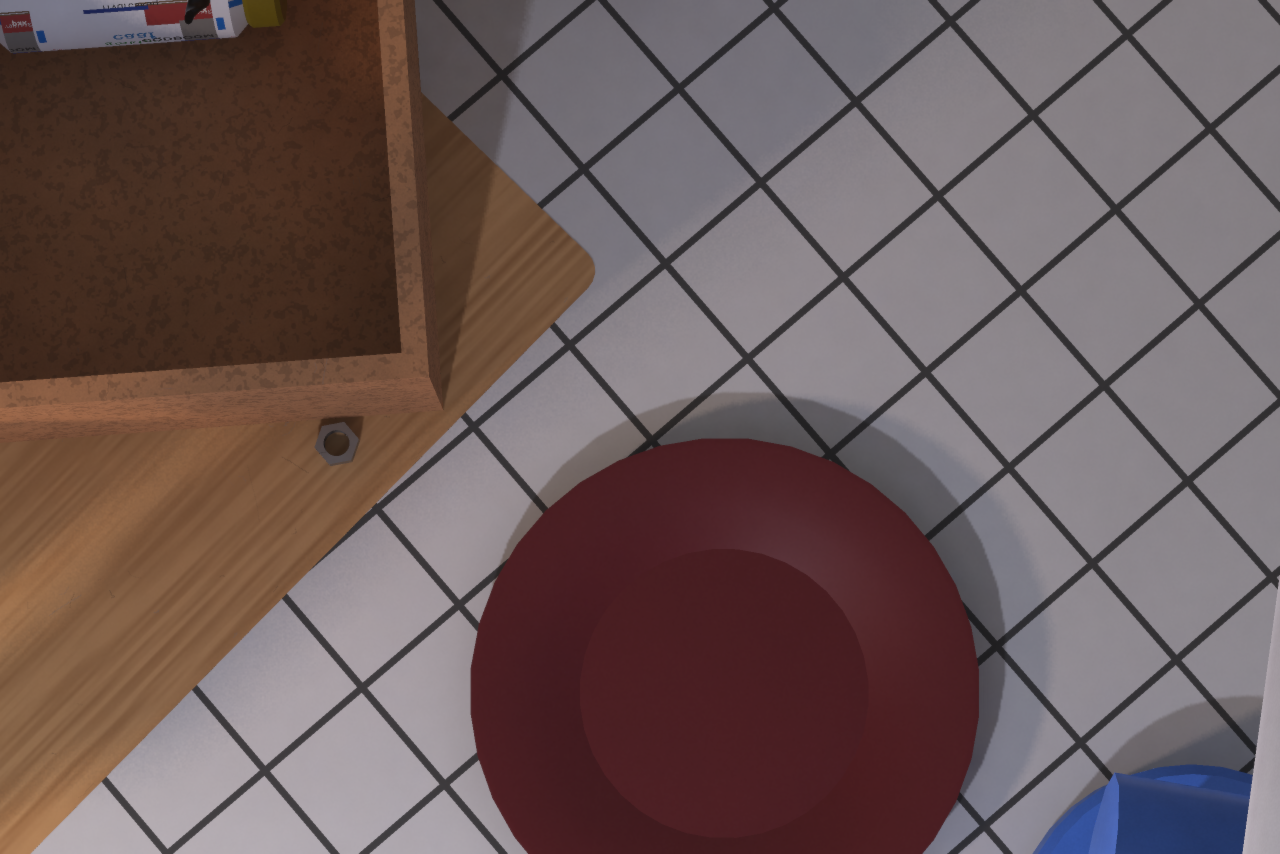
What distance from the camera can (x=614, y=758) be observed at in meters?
1.789

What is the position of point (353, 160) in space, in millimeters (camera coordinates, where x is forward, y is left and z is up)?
(1815, 118, 110)

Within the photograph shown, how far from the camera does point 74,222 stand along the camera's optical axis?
181.3cm

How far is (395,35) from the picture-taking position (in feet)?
5.584

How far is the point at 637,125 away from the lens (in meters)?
1.820

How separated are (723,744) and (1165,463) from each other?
0.707 ft

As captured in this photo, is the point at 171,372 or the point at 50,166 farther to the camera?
the point at 50,166

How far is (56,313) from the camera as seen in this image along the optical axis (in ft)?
5.934

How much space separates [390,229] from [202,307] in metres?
0.084

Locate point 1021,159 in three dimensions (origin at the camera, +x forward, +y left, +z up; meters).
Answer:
(1.819, -0.158, 0.111)

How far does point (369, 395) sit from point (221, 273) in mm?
112

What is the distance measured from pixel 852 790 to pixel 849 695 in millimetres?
39

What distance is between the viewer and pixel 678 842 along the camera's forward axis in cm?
178.4

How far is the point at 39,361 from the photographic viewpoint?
5.927ft

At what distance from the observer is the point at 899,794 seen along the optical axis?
1.779m

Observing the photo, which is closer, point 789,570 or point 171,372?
point 171,372

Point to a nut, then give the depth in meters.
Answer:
(331,430), 1.798 meters
